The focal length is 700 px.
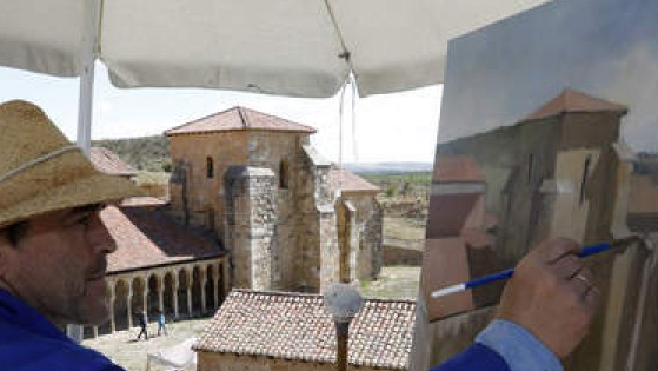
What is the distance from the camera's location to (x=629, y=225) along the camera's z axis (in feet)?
4.42

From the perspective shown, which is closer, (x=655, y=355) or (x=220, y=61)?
(x=655, y=355)

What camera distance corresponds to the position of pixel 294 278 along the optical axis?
22.6 m

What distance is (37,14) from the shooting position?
304 centimetres

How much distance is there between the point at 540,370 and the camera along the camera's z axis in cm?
102

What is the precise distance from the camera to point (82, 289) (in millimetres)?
1306

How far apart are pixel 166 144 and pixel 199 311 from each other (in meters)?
49.7

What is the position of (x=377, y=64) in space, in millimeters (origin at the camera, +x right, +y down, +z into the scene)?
(203, -504, 2944)

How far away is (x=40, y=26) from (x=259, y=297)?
36.8 ft

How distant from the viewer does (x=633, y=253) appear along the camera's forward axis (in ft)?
4.37

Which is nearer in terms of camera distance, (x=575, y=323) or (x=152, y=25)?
(x=575, y=323)

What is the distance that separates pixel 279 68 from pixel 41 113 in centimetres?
185

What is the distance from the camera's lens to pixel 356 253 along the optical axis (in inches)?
965

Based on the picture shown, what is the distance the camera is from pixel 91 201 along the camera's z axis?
47.8 inches

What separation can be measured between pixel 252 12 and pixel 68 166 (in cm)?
187

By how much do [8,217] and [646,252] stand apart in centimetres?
115

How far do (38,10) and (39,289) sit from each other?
2114mm

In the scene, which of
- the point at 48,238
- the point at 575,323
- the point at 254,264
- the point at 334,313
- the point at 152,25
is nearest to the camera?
the point at 575,323

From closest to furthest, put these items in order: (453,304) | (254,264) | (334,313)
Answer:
(453,304) < (334,313) < (254,264)

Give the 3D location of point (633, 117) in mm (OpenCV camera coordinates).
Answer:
(602, -134, 1372)

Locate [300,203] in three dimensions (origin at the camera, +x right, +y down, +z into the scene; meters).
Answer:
(-0.89, 0.58, 22.22)

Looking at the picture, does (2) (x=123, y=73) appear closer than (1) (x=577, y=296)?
No

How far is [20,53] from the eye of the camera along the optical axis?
10.2 ft
